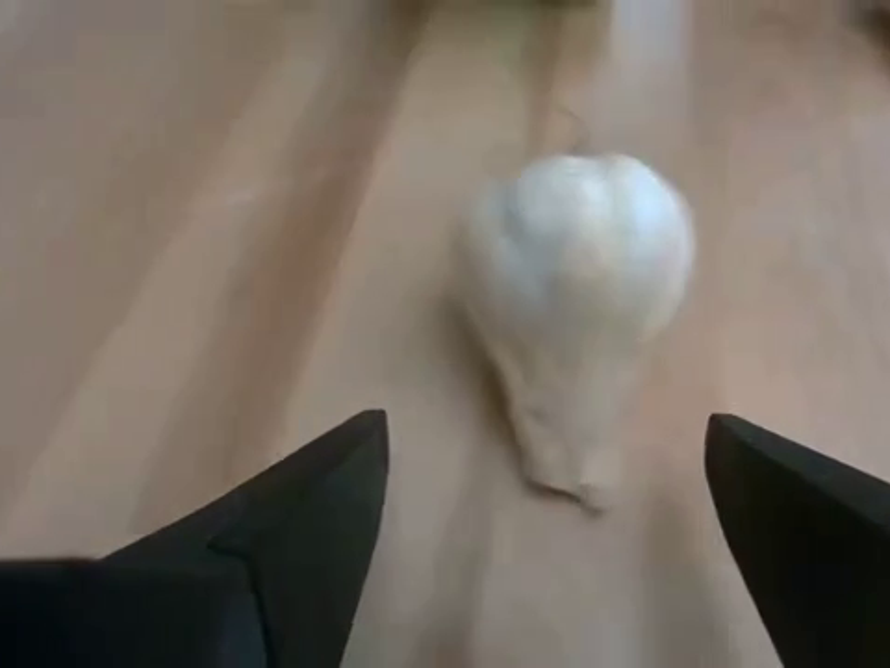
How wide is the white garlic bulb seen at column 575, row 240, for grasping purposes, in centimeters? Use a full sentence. The span of the white garlic bulb seen at column 575, row 240 from edge to edge is 4.0 cm.
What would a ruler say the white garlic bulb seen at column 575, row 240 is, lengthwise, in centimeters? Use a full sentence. The longest side of the white garlic bulb seen at column 575, row 240 is approximately 5.8 cm.
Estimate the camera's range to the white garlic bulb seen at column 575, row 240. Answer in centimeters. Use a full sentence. Looking through the camera, the white garlic bulb seen at column 575, row 240 is about 10.9 cm away.
